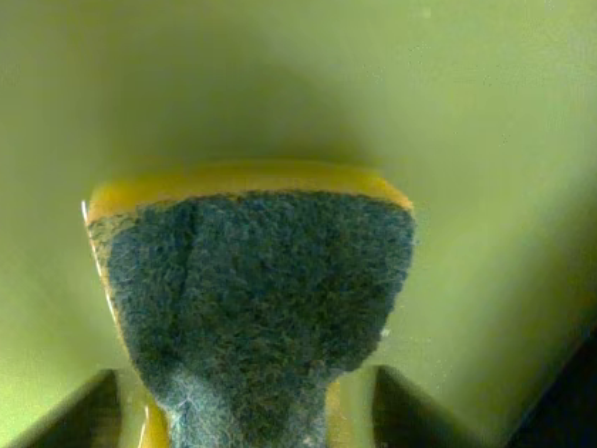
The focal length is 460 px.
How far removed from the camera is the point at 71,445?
0.218ft

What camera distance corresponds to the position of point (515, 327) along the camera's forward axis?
11.9 cm

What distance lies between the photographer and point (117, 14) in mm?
82

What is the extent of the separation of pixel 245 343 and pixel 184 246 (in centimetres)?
2.0

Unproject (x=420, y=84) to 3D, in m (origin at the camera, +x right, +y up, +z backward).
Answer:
(0.025, 0.029, -0.098)

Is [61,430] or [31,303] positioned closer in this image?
[61,430]

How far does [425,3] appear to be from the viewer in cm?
9.4

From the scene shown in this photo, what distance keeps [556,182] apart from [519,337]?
0.039 m

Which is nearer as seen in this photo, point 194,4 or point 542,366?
point 194,4

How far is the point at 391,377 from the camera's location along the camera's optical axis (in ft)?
0.292

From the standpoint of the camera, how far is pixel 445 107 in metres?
0.100

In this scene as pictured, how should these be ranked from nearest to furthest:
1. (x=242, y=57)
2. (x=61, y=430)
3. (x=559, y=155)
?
(x=61, y=430)
(x=242, y=57)
(x=559, y=155)

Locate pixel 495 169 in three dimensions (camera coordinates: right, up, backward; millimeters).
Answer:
(43, 12, -107)

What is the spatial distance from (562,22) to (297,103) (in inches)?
2.27

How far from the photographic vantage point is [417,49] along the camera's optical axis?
0.315 ft

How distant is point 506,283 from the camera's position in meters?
0.115

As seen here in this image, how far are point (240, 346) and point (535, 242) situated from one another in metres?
0.076

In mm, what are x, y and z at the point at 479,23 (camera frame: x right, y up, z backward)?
(36, 40, -97)

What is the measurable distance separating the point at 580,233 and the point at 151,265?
10.0 cm

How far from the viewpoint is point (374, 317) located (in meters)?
0.085

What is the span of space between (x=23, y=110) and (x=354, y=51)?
0.065 metres

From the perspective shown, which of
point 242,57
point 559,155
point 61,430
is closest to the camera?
point 61,430

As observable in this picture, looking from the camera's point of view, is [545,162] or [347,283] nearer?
[347,283]
